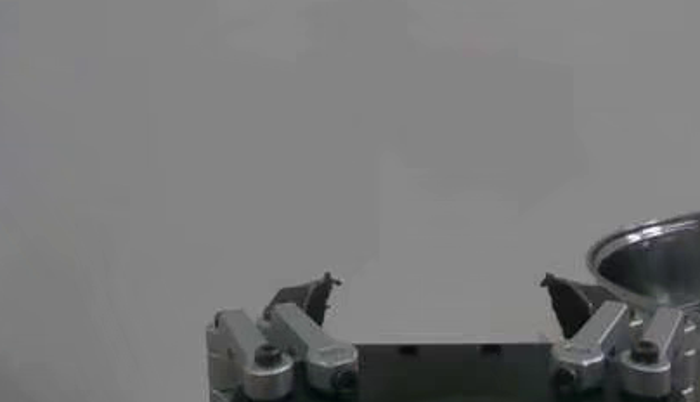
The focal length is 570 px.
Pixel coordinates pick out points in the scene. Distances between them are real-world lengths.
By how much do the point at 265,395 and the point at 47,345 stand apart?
593mm

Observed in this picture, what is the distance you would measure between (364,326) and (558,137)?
0.984 ft

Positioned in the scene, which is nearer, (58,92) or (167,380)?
(58,92)

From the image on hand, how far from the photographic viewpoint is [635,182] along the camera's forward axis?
617mm

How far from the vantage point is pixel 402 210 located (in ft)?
2.040

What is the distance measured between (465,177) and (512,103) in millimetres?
95

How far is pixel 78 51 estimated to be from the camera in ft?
1.935

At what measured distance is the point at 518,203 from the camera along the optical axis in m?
0.621

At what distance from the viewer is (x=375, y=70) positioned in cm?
59.2

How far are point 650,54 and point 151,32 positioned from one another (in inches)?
20.89

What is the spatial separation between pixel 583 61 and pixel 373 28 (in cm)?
23.1

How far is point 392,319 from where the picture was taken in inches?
25.47

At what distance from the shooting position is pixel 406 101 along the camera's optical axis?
0.598 metres

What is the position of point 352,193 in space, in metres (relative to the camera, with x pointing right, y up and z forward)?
(0.004, 0.009, 0.618)

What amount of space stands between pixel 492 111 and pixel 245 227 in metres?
0.293

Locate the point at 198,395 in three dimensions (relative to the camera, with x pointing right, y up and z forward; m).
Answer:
(-0.164, -0.212, 0.663)

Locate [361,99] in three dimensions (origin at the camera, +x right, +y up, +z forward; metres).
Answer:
(0.013, 0.107, 0.598)

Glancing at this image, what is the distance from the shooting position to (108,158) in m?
0.611

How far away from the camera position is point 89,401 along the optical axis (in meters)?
0.666

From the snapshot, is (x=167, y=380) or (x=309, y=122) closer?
(x=309, y=122)
